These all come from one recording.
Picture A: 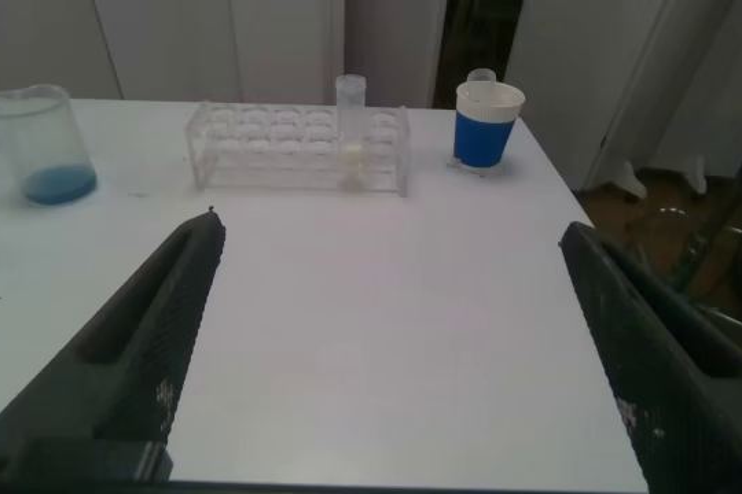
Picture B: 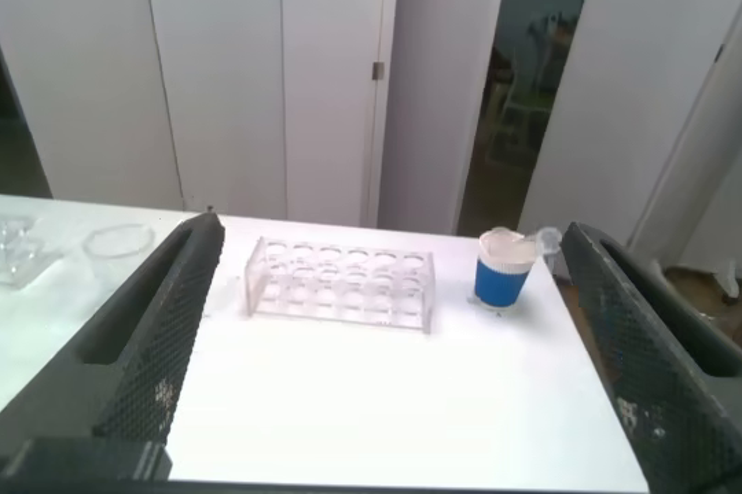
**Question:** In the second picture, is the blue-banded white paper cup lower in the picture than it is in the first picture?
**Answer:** Yes.

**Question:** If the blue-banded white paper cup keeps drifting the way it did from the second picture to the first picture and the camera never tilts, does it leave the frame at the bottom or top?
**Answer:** Top.

